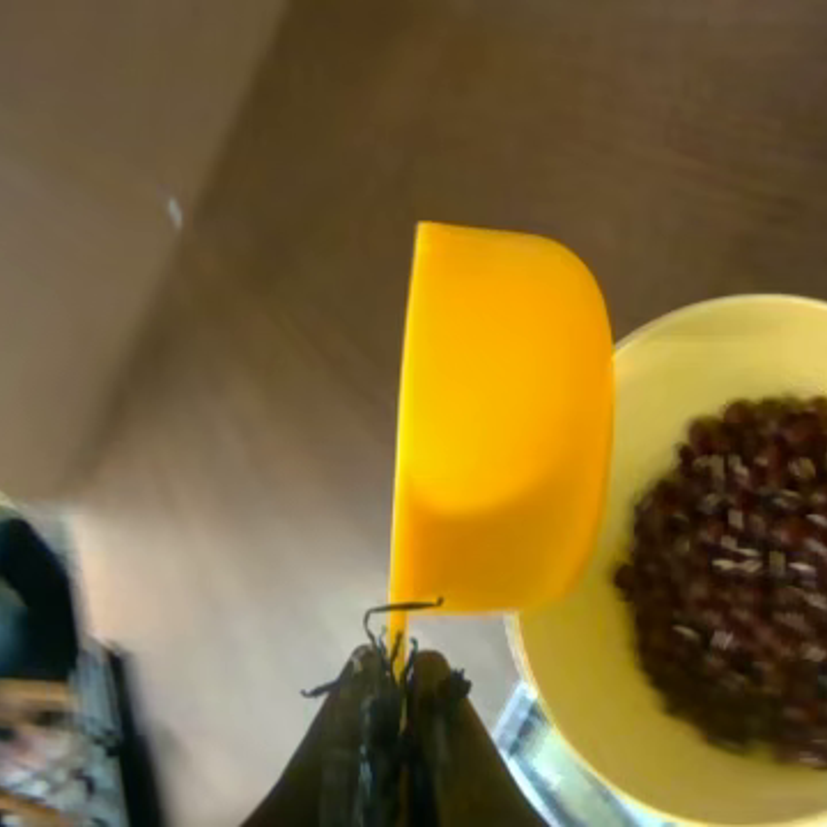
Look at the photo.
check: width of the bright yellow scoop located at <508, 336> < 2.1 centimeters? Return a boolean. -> false
